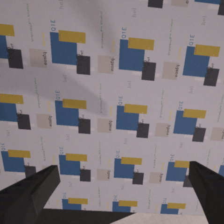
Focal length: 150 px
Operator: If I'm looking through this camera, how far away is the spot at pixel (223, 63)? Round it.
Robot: around 4 inches
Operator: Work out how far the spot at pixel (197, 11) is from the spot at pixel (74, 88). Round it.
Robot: around 4 inches
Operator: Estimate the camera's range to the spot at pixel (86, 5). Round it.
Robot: around 5 inches
